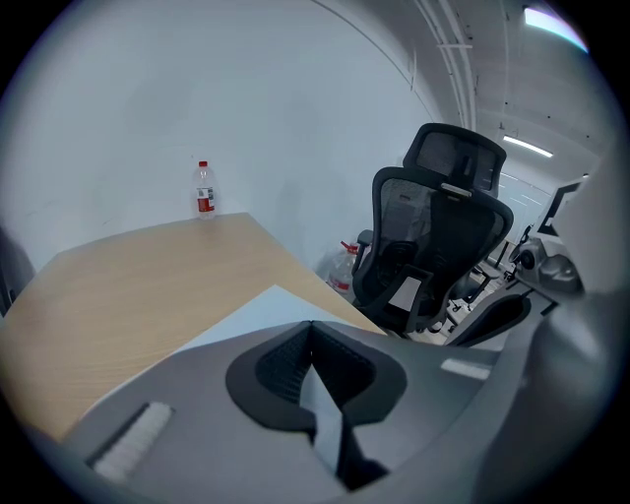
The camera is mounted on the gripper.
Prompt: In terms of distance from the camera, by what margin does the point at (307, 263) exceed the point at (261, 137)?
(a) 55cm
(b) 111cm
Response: a

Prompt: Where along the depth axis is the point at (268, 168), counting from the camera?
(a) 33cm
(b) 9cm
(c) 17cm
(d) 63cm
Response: d

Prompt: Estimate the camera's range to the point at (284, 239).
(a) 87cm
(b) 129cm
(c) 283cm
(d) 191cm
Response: a

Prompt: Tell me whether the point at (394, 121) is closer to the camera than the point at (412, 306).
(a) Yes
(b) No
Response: b

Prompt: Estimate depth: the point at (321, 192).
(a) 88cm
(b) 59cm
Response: a

